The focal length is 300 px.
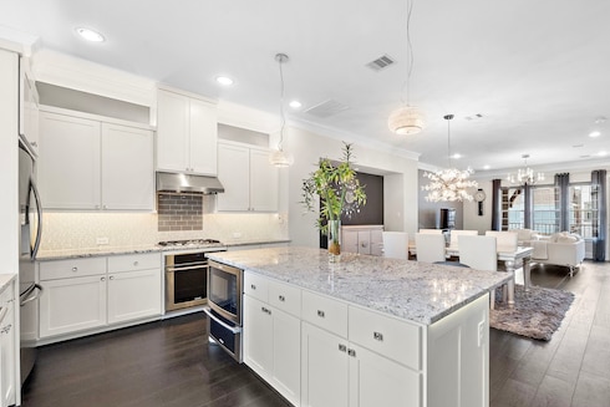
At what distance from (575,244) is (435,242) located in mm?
3964

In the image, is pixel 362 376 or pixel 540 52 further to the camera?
pixel 540 52

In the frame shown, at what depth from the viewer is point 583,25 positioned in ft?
7.91

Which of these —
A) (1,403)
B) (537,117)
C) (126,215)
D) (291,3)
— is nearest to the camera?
(1,403)

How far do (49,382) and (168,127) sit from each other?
279cm

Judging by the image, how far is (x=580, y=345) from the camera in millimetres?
2639

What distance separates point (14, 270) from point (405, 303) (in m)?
2.49

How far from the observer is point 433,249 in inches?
166

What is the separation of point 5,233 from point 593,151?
10134mm

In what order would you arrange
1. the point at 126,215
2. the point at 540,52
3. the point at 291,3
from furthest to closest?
the point at 126,215 → the point at 540,52 → the point at 291,3

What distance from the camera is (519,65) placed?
3.08 meters

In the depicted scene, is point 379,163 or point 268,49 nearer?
point 268,49

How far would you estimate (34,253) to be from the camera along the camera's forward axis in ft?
7.97

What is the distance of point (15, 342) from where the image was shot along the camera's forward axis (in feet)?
7.00

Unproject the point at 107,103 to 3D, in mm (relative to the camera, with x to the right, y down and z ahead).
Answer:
(-2337, -1178, 3905)

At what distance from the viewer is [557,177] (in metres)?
8.44

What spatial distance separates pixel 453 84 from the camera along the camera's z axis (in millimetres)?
3568

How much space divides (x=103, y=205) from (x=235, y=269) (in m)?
2.04

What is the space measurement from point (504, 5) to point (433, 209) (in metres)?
7.52

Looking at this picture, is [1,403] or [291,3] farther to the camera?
[291,3]

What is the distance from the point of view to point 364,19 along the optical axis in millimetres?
2508

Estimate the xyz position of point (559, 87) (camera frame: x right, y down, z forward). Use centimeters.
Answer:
(316, -142, 354)

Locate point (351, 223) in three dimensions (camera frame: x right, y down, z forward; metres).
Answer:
(1.12, 0.49, 6.89)
